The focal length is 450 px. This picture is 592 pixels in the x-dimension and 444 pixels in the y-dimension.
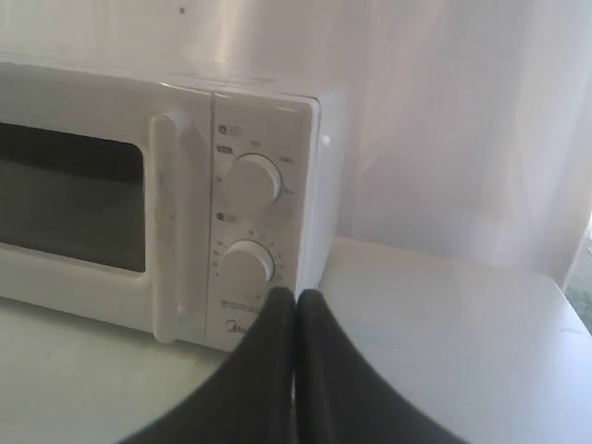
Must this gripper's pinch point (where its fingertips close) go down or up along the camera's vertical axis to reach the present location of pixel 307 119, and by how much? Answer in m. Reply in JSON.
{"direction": "up", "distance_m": 0.096}

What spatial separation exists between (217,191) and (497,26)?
0.53m

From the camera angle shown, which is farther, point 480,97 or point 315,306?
point 480,97

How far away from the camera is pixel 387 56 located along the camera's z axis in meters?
0.72

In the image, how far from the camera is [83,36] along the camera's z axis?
0.82 metres

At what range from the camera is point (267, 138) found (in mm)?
355

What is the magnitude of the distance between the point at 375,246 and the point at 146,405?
0.47m

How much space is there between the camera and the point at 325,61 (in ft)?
2.42

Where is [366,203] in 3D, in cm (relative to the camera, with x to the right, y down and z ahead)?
(12.5, 0.2, 78.7)

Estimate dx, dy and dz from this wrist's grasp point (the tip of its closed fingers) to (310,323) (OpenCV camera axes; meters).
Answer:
(0.004, -0.007, -0.024)

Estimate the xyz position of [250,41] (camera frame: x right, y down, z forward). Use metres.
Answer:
(-0.073, -0.267, 0.755)

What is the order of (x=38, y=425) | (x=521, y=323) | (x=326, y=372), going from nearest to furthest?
(x=326, y=372)
(x=38, y=425)
(x=521, y=323)

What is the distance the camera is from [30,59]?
426mm

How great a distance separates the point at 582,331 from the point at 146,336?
517 millimetres

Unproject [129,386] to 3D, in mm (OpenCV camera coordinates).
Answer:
(-141, 157, 394)

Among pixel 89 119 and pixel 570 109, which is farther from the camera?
pixel 570 109

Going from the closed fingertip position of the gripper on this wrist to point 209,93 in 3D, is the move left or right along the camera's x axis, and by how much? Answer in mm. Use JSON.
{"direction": "left", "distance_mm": 66}

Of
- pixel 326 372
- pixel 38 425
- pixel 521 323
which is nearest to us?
pixel 326 372

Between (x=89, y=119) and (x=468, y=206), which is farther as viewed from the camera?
(x=468, y=206)

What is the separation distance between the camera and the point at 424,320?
0.55 metres

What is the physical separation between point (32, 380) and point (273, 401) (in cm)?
40.6

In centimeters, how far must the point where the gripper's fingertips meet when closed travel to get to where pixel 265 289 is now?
27.5

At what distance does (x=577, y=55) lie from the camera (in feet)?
2.17

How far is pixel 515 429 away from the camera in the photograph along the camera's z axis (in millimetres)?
397

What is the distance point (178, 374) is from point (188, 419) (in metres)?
0.38

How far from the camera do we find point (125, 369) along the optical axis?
41.3 centimetres

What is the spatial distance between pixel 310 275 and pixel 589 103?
51.4 cm
